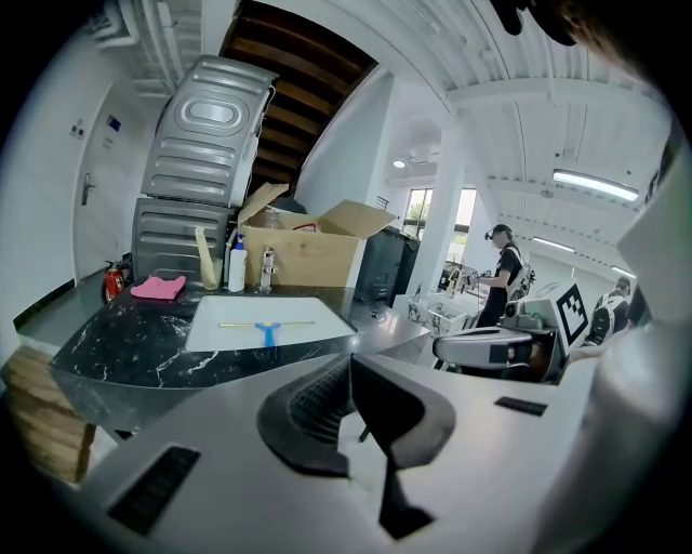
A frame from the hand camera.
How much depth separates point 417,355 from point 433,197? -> 919 millimeters
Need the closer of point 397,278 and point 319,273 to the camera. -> point 319,273
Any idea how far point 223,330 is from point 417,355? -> 635 millimeters
